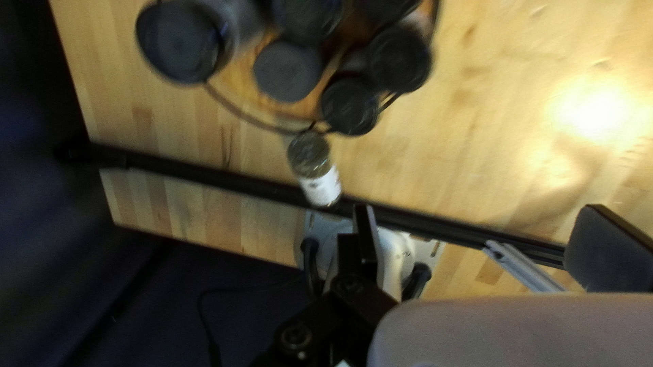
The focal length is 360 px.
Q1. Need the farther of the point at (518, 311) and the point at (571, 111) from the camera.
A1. It would be the point at (571, 111).

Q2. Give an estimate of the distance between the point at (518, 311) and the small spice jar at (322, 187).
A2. 12 inches or so.

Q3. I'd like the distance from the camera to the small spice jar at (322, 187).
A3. Approximately 15 inches.

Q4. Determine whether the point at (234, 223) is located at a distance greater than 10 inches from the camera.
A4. Yes

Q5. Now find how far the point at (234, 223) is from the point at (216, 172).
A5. My estimate is 4 inches.

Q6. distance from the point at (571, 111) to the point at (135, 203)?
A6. approx 22 inches

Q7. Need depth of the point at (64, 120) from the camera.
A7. It's 24 inches away.

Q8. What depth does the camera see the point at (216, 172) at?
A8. Roughly 18 inches.

